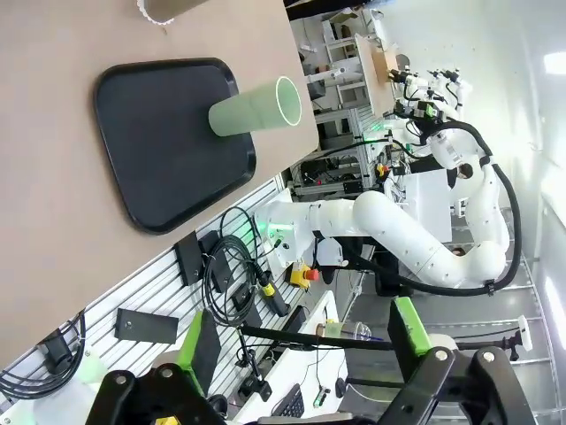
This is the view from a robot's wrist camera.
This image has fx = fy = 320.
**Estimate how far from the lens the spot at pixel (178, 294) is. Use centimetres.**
approx. 67.5 centimetres

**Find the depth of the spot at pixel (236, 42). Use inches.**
approx. 26.3 inches

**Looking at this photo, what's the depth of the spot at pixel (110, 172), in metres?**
approx. 0.402 metres

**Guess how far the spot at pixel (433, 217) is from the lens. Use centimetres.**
approx. 218.2 centimetres

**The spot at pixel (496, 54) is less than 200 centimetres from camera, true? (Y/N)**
N

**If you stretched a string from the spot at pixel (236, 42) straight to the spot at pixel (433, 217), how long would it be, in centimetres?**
approx. 199.4 centimetres

